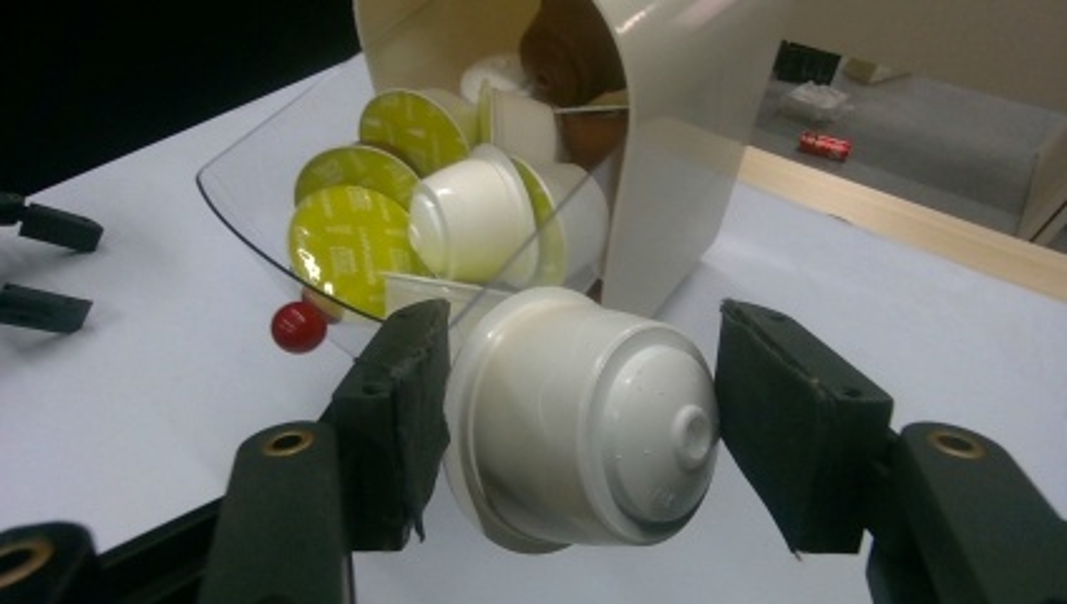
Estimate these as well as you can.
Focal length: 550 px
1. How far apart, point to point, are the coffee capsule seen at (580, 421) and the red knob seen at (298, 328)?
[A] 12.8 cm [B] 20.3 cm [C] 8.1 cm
A
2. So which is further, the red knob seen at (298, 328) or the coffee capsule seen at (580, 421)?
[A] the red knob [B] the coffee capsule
A
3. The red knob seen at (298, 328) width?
1.6 cm.
